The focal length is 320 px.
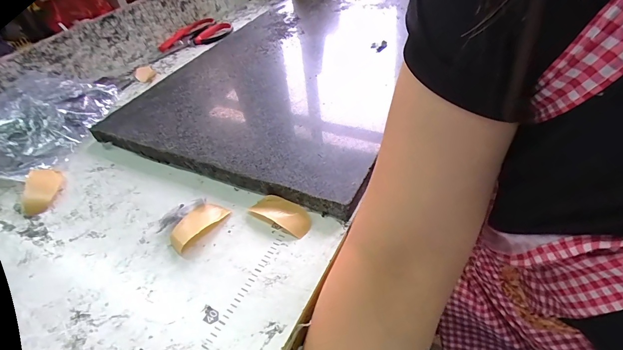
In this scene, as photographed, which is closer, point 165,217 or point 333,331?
point 333,331

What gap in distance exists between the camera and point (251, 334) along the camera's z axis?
25.0cm

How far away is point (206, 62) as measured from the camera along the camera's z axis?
568mm

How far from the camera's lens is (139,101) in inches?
19.35

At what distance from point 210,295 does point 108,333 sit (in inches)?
3.29

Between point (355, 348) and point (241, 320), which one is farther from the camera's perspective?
point (241, 320)

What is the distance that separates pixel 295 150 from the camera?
37.1 cm

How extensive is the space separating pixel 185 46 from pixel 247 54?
199 millimetres

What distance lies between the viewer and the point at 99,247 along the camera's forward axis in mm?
324

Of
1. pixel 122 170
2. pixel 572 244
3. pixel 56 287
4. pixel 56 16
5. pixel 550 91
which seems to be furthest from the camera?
pixel 56 16

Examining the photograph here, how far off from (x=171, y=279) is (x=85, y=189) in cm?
19.3

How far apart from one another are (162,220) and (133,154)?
0.488 feet

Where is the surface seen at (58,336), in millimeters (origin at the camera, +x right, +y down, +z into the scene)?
(-205, 131, 262)

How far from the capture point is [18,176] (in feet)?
1.323

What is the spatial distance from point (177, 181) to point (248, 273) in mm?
162

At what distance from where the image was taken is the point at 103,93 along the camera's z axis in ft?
1.662

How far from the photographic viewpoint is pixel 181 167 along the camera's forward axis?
0.397m

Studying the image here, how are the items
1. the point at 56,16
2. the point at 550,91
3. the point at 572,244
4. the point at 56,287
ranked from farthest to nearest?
the point at 56,16 > the point at 56,287 > the point at 572,244 > the point at 550,91

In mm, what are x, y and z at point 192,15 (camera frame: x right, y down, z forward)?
(-273, -368, 745)

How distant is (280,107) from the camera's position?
444 millimetres

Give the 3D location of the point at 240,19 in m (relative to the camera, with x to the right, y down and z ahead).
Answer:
(-0.174, -0.384, 0.797)

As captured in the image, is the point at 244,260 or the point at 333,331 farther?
the point at 244,260

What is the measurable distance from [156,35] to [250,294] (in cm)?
62.6
